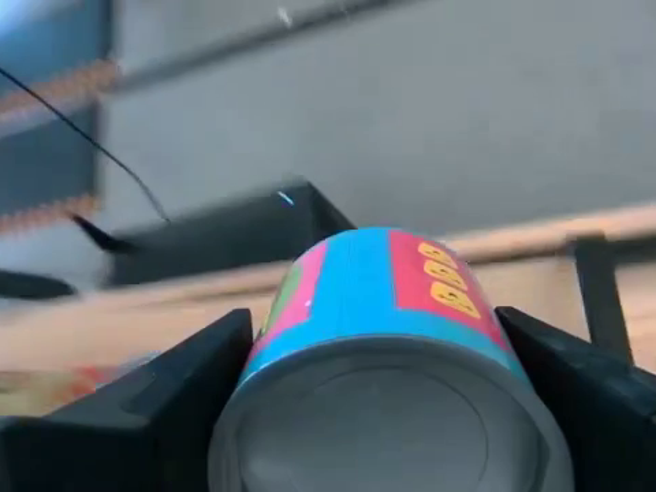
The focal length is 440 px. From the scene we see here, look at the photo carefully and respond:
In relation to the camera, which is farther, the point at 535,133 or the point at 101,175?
the point at 101,175

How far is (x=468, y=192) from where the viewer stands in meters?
1.179

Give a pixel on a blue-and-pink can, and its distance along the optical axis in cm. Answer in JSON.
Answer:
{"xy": [380, 295], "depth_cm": 8.1}

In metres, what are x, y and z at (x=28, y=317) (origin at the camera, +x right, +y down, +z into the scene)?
(-0.317, 0.076, 0.471)

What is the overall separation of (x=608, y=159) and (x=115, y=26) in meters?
1.843

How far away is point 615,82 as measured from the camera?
111.3 centimetres

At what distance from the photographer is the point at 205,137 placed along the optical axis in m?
1.525

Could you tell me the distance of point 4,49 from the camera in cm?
202.5

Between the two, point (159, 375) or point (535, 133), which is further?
point (535, 133)

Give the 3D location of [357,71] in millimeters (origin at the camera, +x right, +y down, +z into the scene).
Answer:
(92, -541, 1380)

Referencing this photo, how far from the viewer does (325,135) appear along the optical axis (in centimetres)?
136.5

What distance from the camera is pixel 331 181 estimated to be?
1324mm

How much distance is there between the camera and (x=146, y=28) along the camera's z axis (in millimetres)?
1740

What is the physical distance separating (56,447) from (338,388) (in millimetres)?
44

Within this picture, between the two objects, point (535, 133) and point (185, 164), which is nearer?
point (535, 133)

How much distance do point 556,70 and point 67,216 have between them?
5.583 feet

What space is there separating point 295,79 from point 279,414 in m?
1.490

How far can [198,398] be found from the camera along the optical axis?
0.242 feet
